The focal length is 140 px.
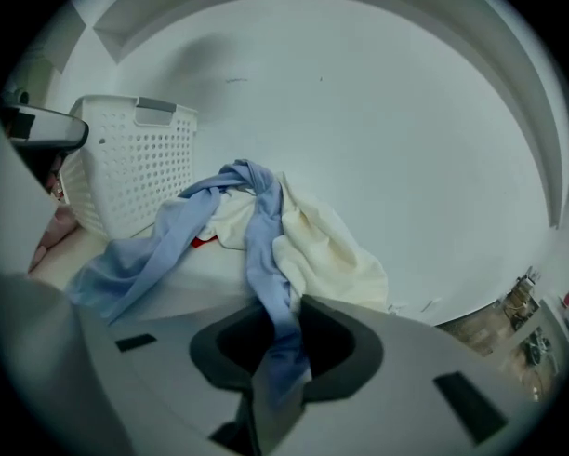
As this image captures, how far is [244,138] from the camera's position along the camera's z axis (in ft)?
0.870

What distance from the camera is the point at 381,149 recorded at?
0.758ft

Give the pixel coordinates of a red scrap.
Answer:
(197, 242)

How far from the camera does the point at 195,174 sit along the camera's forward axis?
0.988 feet

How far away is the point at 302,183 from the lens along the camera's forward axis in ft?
0.915

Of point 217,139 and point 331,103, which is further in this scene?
point 217,139

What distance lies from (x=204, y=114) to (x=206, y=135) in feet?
0.167

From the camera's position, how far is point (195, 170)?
298 mm

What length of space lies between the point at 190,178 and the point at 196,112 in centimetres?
15.5

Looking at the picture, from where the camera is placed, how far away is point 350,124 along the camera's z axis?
227mm

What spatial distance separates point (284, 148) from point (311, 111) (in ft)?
0.310

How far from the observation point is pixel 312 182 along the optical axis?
27.6 cm

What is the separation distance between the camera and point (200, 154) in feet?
0.933

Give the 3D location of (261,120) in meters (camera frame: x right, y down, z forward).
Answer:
(-0.048, -0.221, 0.246)

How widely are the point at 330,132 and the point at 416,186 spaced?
0.228m

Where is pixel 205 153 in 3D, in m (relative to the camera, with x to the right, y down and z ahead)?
(-0.188, -0.176, 0.284)

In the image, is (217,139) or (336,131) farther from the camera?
(217,139)
